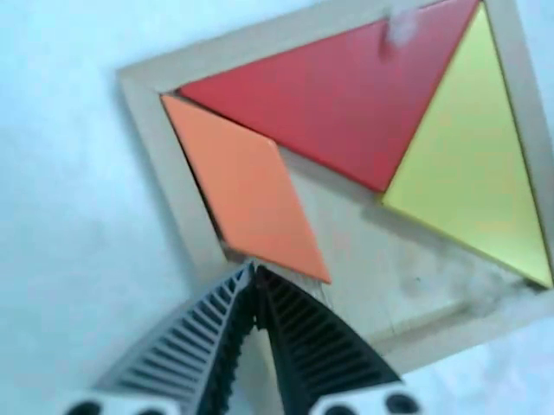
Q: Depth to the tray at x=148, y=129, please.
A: It's roughly 111 mm from the lens.
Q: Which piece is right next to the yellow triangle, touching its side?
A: The red triangle
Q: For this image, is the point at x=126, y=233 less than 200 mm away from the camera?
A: yes
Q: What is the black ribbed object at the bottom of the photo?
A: The gripper's fingers
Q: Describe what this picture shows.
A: A black ribbed gripper reaches toward a shallow wooden tray holding a few coloured tangram pieces on a pale surface.
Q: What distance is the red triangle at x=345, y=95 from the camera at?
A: I'd say 116 mm.
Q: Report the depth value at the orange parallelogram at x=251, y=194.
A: The depth is 117 mm.
